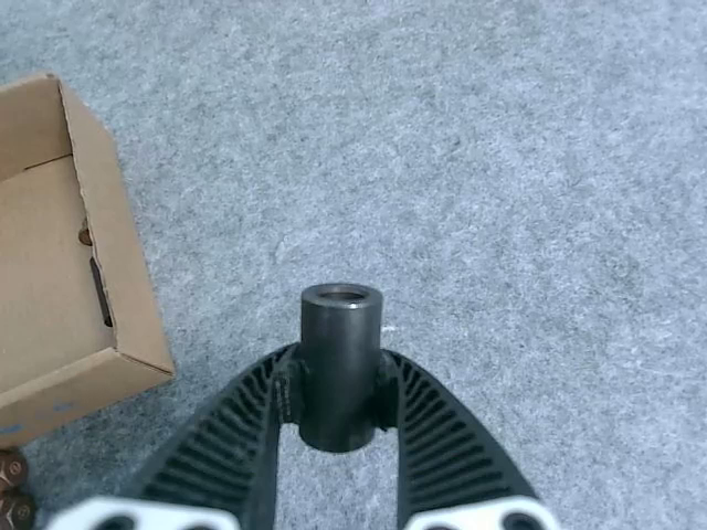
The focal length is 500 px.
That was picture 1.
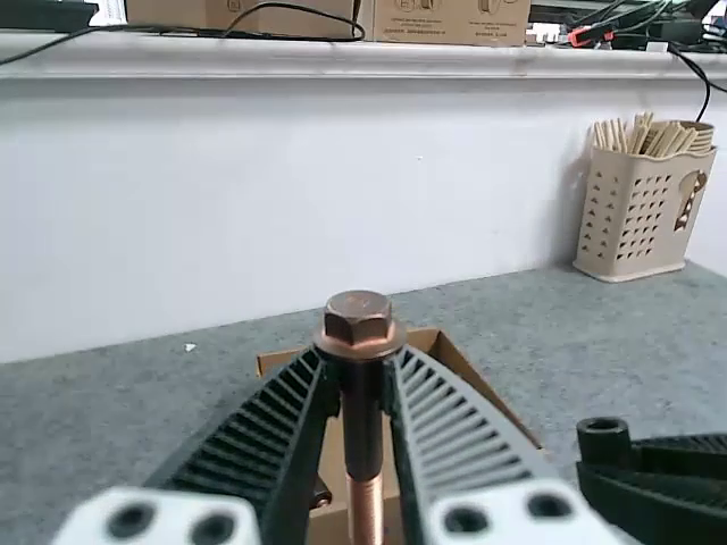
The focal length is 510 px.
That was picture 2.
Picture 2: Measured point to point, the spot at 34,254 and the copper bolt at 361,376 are 42.3 centimetres apart.
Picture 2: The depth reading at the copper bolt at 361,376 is 12.0 centimetres.
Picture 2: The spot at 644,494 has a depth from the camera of 16.0 centimetres.
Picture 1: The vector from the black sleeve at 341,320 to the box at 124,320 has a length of 13.0 centimetres.
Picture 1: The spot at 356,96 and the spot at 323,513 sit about 21.2 centimetres from each other.
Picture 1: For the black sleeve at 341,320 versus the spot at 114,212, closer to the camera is the black sleeve at 341,320.
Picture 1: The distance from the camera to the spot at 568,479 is 20.3 centimetres.
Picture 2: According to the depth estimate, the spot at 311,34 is 45.7 centimetres from the camera.
